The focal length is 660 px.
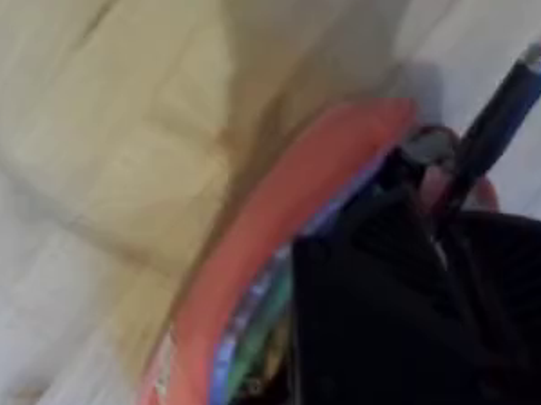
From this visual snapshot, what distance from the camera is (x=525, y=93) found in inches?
7.35

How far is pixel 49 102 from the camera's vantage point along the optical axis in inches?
12.69

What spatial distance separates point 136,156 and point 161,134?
1.7cm

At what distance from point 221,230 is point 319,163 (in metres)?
0.11

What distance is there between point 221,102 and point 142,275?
0.10 meters

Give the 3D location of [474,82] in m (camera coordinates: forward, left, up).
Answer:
(0.339, -0.106, 0.063)

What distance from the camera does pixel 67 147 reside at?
32.9cm

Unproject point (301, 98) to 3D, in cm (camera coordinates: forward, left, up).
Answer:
(33.3, -1.6, 5.3)

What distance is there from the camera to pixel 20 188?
13.10 inches

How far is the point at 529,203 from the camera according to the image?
1.184ft

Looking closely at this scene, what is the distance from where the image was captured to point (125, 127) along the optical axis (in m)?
0.33

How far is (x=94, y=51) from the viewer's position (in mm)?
318

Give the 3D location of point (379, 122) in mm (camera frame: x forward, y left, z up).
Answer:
(251, -42, 31)

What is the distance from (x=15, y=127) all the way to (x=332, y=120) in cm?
15.7

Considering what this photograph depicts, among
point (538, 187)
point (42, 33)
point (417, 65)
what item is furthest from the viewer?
point (538, 187)

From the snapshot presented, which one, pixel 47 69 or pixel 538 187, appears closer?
pixel 47 69

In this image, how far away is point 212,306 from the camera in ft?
0.86

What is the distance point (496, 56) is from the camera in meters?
0.34

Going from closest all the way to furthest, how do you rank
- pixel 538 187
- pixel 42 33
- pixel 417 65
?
pixel 42 33, pixel 417 65, pixel 538 187

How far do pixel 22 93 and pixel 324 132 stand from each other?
0.15 m

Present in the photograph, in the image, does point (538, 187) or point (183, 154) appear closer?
point (183, 154)

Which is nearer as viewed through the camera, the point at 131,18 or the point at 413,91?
the point at 131,18

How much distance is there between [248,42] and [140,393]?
7.68 inches
